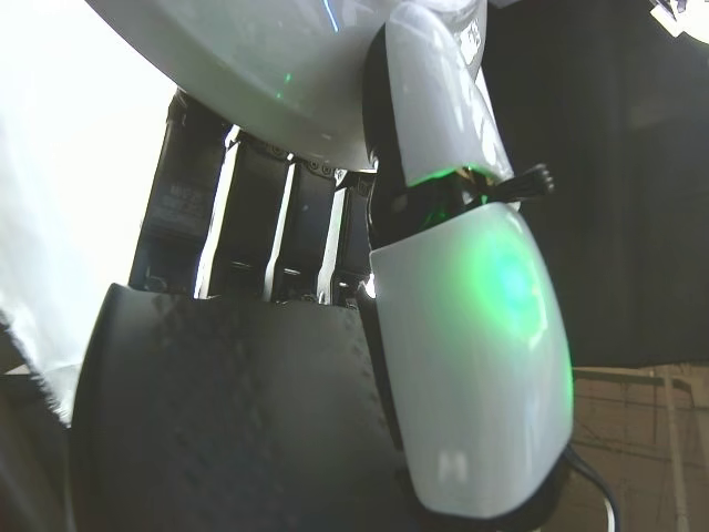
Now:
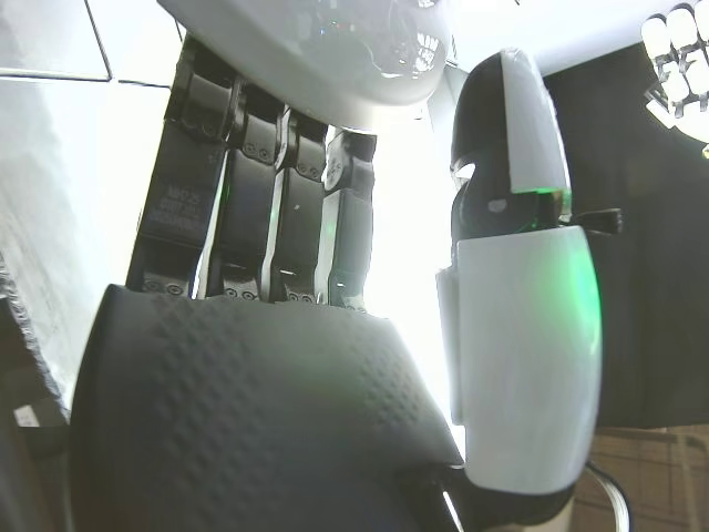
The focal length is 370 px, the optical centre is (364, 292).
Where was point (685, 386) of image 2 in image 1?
[674, 325]
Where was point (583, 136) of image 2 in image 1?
[581, 62]
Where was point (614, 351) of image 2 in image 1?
[605, 292]
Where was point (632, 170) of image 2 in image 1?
[632, 98]
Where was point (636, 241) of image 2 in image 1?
[633, 176]
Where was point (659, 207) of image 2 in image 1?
[659, 139]
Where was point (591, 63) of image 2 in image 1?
out of view
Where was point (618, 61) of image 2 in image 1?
out of view
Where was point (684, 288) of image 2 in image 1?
[679, 225]
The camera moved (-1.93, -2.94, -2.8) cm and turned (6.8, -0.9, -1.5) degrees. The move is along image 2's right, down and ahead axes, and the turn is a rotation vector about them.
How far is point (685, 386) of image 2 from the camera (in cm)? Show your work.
Same point in image 1: (674, 325)
Lens distortion: too large to triangulate
Depth ≈ 95.1 cm
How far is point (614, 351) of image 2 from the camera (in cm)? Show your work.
Same point in image 1: (605, 292)
Lens distortion: small
Corrected for the turn = (605, 292) rotated by (-6.8, 0.9, 1.5) degrees = (615, 343)
Shift in y = 343 − 351 = -8 px, too small to triangulate
Depth ≈ 102.7 cm
